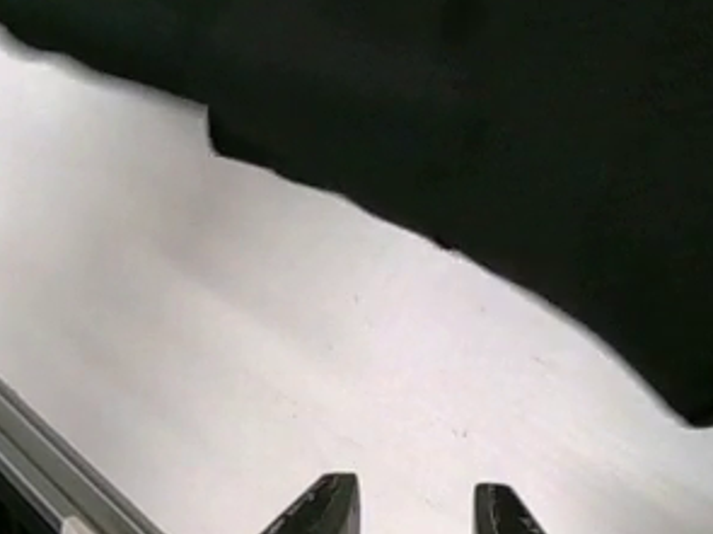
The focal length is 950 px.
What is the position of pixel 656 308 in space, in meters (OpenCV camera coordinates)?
(0.064, 0.009, 0.198)

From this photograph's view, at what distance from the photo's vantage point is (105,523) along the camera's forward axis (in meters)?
0.435

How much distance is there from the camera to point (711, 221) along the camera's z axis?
0.186m

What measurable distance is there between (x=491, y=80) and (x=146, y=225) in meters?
0.195

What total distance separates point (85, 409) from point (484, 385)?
0.788ft

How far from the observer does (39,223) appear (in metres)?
0.446

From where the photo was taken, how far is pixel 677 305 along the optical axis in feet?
0.634

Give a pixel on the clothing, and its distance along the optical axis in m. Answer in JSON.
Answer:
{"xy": [646, 51], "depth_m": 0.192}

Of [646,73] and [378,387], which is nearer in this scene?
[646,73]

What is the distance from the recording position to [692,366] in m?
0.193

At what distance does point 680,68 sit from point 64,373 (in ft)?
1.104

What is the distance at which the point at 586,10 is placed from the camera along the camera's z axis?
0.201 m

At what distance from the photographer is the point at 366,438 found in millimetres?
293

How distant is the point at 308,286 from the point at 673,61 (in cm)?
15.0

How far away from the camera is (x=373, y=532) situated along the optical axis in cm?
29.5

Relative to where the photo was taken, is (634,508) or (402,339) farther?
(402,339)

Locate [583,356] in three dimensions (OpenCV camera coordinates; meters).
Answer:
(0.056, 0.022, 0.229)

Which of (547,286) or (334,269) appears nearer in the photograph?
(547,286)
